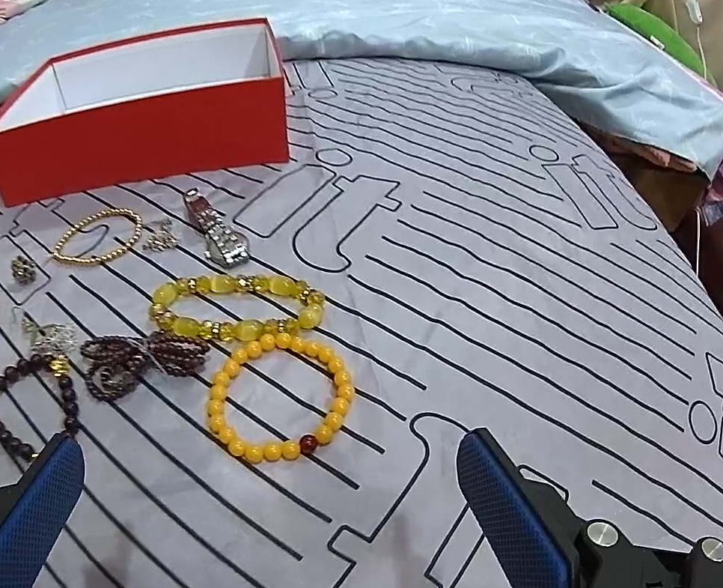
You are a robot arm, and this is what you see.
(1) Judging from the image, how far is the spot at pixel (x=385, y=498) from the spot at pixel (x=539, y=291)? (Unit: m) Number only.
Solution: 0.145
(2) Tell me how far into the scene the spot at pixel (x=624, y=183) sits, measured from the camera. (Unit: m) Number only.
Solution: 0.349
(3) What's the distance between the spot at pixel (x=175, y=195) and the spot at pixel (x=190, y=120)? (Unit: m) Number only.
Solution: 0.051
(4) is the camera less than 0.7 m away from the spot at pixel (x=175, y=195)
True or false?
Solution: true
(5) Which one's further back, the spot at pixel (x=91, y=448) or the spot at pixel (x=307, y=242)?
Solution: spot at pixel (x=307, y=242)
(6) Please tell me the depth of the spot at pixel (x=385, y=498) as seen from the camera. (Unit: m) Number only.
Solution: 0.171
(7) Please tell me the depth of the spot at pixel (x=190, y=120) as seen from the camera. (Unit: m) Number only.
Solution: 0.273
